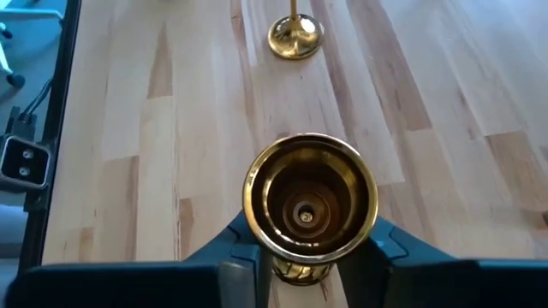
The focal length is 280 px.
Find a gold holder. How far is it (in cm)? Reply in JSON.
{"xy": [295, 32], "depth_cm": 32.5}
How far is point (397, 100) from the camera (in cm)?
29.5
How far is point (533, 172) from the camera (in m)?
0.255
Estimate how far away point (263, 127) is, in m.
0.298
